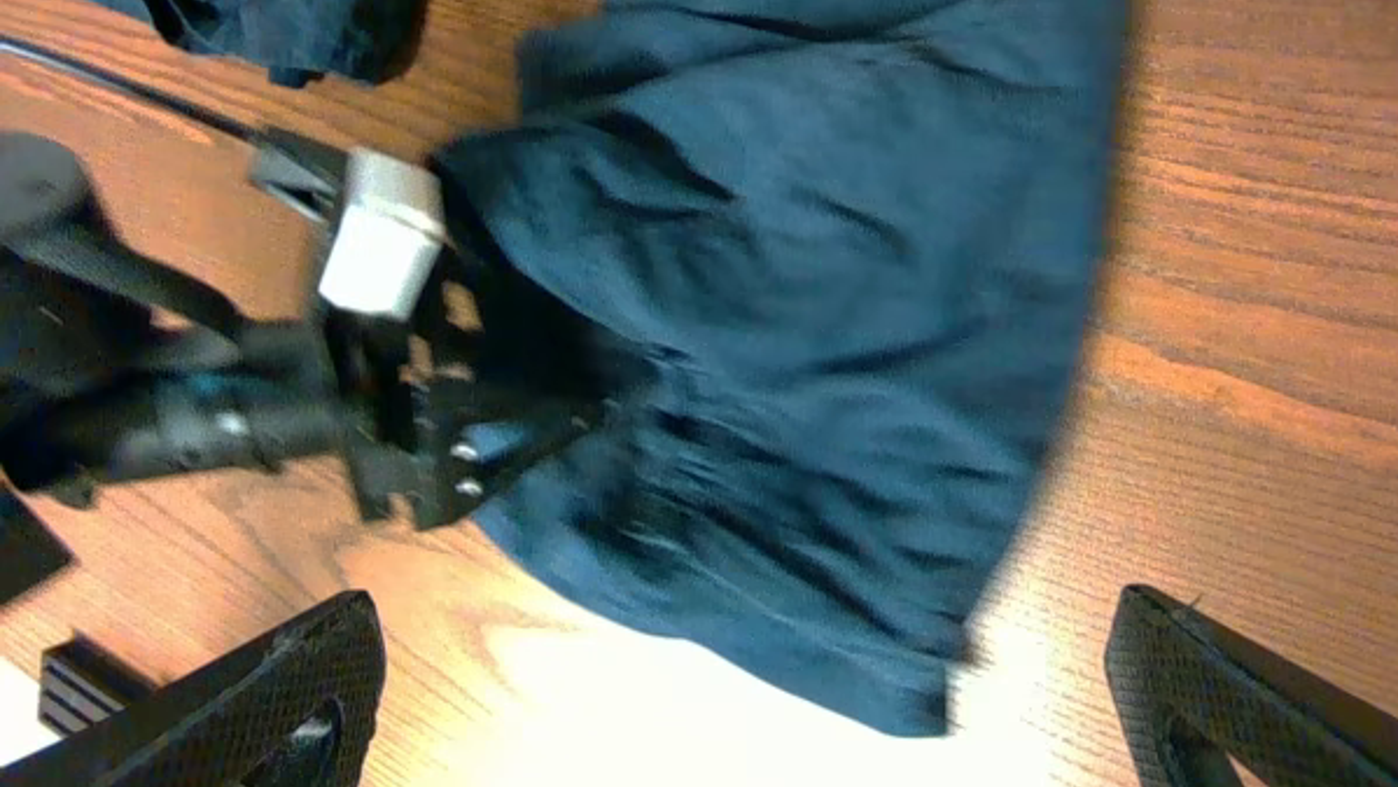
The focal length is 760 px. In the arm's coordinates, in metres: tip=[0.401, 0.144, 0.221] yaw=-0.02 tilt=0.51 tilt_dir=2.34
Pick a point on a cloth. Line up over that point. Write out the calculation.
Cloth: pixel (790, 180)
Spot straight below the gripper: (948, 420)
Error right in the picture ≈ -0.066 m
Error up in the picture ≈ 0.098 m
Picture right, in the arm's axes = (cos(yaw), sin(yaw)) = (cos(-0.02), sin(-0.02)) = (1.000, -0.020)
Picture up, in the arm's axes = (-sin(yaw), cos(yaw)) = (0.020, 1.000)
Move = error right × picture right + error up × picture up = -0.066 × (1.000, -0.020) + 0.098 × (0.020, 1.000) = (-0.064, 0.099) m
Goal = tip + move = (0.401, 0.144) + (-0.064, 0.099) = (0.337, 0.243) m
Distance to move = √((-0.064)² + 0.099²) = 0.118 m
Lined up before the move (within 0.02 m)? 0.118 ≥ 0.02, so no
